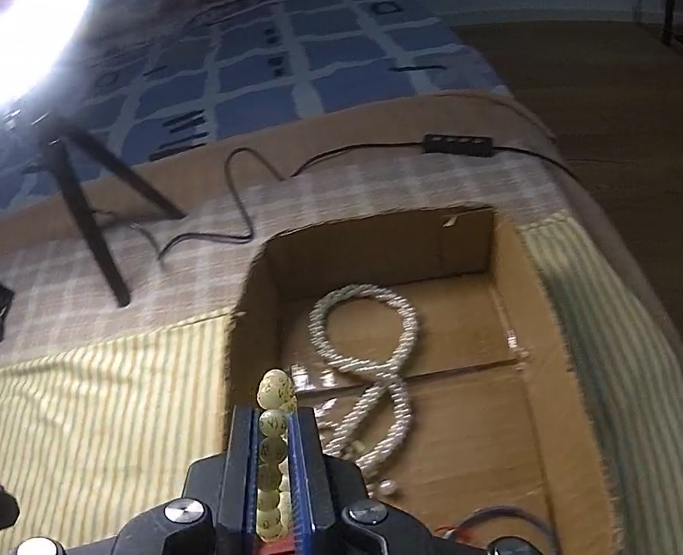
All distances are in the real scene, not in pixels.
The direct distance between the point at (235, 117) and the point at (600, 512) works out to 58.6 centimeters.
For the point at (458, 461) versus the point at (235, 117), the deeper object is the point at (235, 117).
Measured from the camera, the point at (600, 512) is 17.4 centimeters away.
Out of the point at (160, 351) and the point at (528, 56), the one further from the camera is the point at (528, 56).
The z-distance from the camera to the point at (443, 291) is 32.8 centimeters.
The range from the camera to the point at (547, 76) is 120.6 centimeters.
